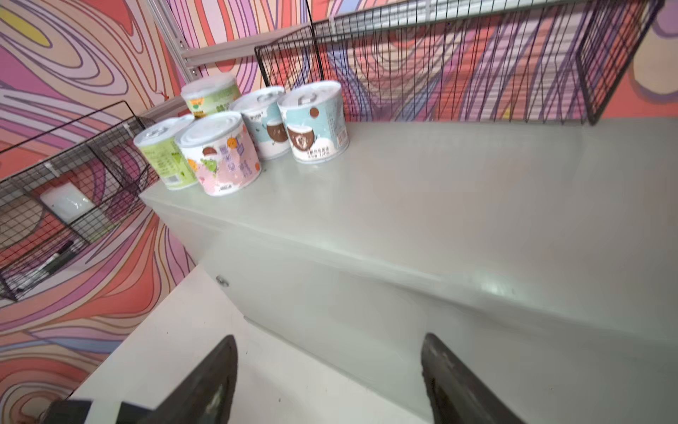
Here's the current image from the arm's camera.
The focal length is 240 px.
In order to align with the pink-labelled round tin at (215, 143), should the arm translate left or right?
left
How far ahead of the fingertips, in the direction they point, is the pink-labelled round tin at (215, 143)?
approx. 18.3 cm
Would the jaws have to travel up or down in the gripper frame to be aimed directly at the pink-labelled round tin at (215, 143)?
up
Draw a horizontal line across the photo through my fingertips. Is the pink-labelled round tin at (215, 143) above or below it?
above
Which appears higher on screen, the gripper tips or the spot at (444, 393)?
the gripper tips
